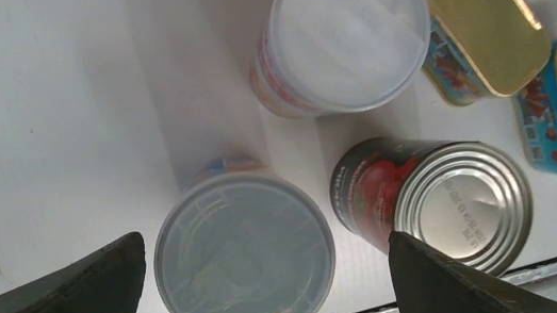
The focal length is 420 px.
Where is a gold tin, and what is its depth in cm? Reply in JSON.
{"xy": [489, 46], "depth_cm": 24.7}
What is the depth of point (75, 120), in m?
0.268
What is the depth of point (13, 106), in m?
0.262
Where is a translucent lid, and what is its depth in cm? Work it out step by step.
Location: (245, 250)
Edge pixels: (156, 260), (333, 260)
Apparent size = 333 − 156 = 177 px
Physical size ≈ 6.5 cm
Depth = focal length × physical size / apparent size = 420 × 6.5 / 177 = 15.4 cm
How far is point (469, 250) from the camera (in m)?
0.202
